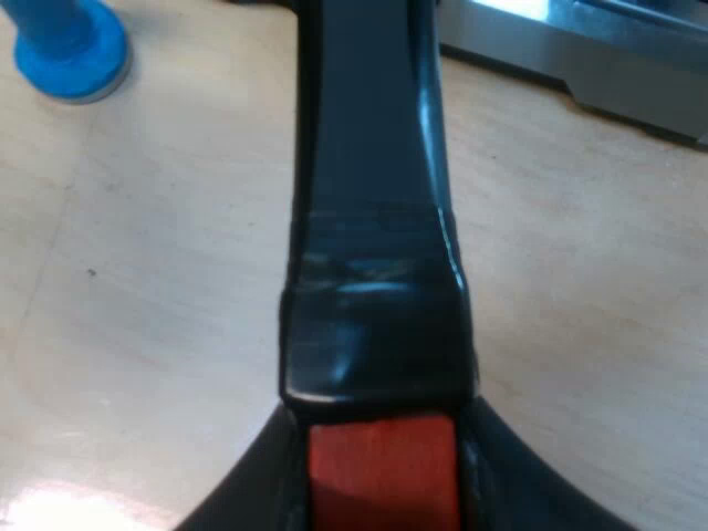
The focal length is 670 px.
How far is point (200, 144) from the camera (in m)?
0.315
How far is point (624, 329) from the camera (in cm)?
30.1
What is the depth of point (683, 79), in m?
0.275
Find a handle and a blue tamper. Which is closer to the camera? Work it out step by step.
Handle: at (371, 221), depth ≈ 9.0 cm
Blue tamper: at (69, 50), depth ≈ 29.7 cm
Depths: 9.0 < 29.7
Answer: handle
